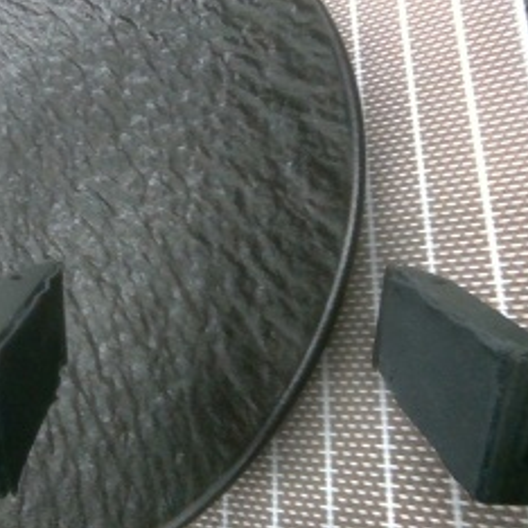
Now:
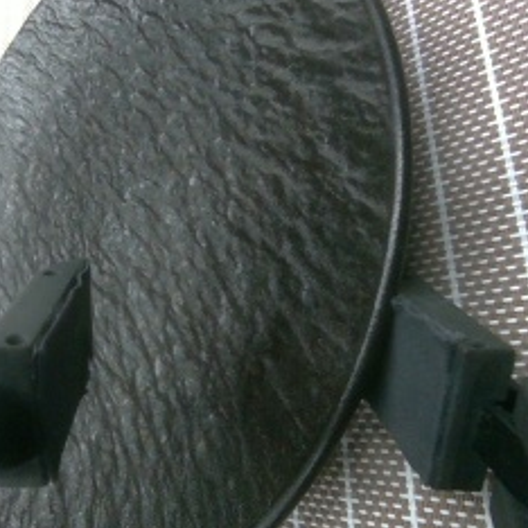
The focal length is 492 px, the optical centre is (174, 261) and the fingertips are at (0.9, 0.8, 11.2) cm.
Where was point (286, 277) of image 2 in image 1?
[242, 278]
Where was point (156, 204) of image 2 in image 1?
[112, 198]
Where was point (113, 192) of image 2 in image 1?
[66, 181]
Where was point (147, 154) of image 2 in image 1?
[107, 150]
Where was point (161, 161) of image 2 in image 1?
[121, 158]
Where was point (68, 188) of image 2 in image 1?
[14, 170]
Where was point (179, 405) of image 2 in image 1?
[124, 388]
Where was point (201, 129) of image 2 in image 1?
[166, 135]
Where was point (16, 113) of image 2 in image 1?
out of view
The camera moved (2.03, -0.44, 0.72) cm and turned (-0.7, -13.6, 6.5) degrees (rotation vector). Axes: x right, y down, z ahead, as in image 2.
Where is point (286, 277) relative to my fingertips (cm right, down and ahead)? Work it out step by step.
In image 1: (242, 278)
Lens distortion: small
Without the rotation = (242, 278) rotated by (0.7, 13.6, -6.5) degrees = (368, 258)
Disparity in x = 368 - 286 = 82 px
Pixels from centre = 368 - 174 = 194 px
Depth = (focal length * move right - pixels from centre * move ahead) / disparity = (492 * 2.03 - 194 * 0.72) / 82 = (998.76 - 139.68) / 82 = 859.08 / 82 = 10.5 cm
Right of the camera = (x - centre x) * depth / focal length = (286 - 174) * 10.5 / 492 = 2.4 cm
Down from the camera = (y - centre y) * depth / focal length = (277 - 261) * 10.5 / 492 = 0.3 cm
From the fingertips = (right, down, depth) - fingertips = (2.4, 0.3, 10.5) - (0.9, 0.8, 11.2) = (1.5, -0.5, -0.7) cm
Between the fingers? yes
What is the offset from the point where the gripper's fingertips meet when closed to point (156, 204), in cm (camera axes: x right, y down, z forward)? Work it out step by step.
In image 1: (112, 198)
Lens distortion: small
Without the rotation = (112, 198) rotated by (0.7, 13.6, -6.5) degrees = (222, 193)
Disparity in x = 222 - 156 = 66 px
Pixels from centre = 222 - 174 = 48 px
Depth = (focal length * move right - pixels from centre * move ahead) / disparity = (492 * 2.03 - 48 * 0.72) / 66 = (998.76 - 34.56) / 66 = 964.2 / 66 = 14.6 cm
Right of the camera = (x - centre x) * depth / focal length = (156 - 174) * 14.6 / 492 = -0.5 cm
Down from the camera = (y - centre y) * depth / focal length = (204 - 261) * 14.6 / 492 = -1.7 cm
From the fingertips = (right, down, depth) - fingertips = (-0.5, -1.7, 14.6) - (0.9, 0.8, 11.2) = (-1.4, -2.5, 3.4) cm
Between the fingers? no
